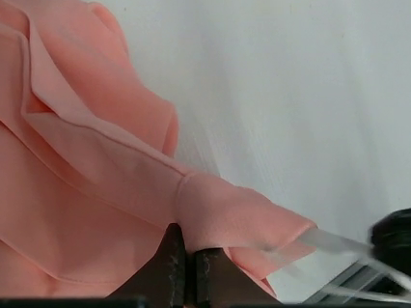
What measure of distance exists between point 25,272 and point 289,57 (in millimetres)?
327

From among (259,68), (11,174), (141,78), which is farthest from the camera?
(259,68)

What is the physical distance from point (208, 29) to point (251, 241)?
0.278 meters

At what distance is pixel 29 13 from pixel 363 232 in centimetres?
41.0

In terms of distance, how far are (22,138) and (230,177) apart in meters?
0.199

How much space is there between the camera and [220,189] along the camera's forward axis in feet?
0.422

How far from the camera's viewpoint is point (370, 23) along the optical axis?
0.479 meters

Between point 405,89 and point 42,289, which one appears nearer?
point 42,289

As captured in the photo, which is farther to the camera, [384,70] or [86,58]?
[384,70]

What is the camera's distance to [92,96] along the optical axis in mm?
247

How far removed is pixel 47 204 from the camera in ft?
0.662

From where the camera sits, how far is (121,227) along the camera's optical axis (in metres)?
0.200

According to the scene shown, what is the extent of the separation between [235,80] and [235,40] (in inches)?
1.50

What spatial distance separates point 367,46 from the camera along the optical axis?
47.2 centimetres

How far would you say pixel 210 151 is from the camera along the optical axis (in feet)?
1.129

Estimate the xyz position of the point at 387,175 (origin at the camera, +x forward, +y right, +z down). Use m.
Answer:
(0.478, 0.231, 0.027)

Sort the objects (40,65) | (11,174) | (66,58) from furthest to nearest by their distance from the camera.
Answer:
(66,58) → (40,65) → (11,174)

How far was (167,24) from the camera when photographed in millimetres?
332

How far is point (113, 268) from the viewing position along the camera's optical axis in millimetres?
198

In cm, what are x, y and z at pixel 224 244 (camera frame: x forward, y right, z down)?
(11.1, 0.6, 2.7)

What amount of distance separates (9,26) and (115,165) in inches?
4.68

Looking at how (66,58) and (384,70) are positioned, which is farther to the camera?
(384,70)

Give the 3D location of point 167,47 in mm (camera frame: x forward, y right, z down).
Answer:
(331, -33, -91)
